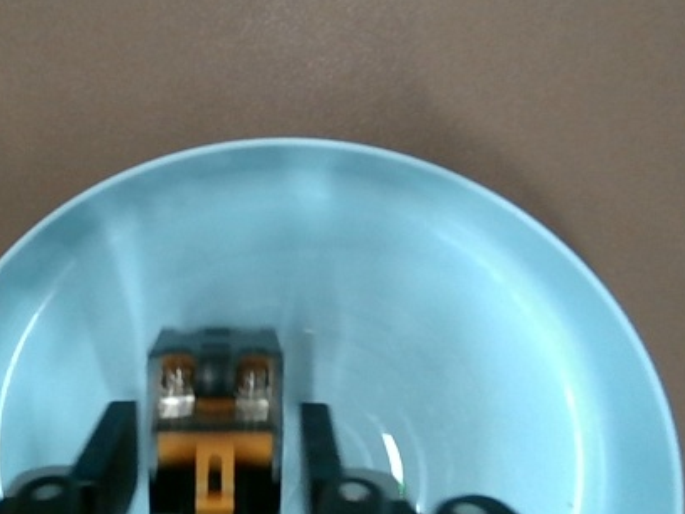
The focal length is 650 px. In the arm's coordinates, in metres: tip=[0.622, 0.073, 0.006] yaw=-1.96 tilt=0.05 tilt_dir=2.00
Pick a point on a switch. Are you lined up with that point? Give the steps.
Switch: pixel (217, 451)
Going straight down, the gripper lands at: (216, 461)
Gap right in the image: about 0.004 m
Gap up in the image: about 0.021 m
Image right, in the arm's axes = (cos(yaw), sin(yaw)) = (cos(-1.96), sin(-1.96)) = (-0.379, -0.925)
Image up, in the arm's axes = (-sin(yaw), cos(yaw)) = (0.925, -0.379)
Move = gap right * image right + gap up * image up = 0.004 * (-0.379, -0.925) + 0.021 * (0.925, -0.379) = (0.018, -0.012) m
Goal = tip + move = (0.622, 0.073) + (0.018, -0.012) = (0.640, 0.061) m
Distance to move = sqrt(0.018^2 + (-0.012)^2) = 0.022 m
Lined up (within 0.02 m)? 0.022 >= 0.02, so no
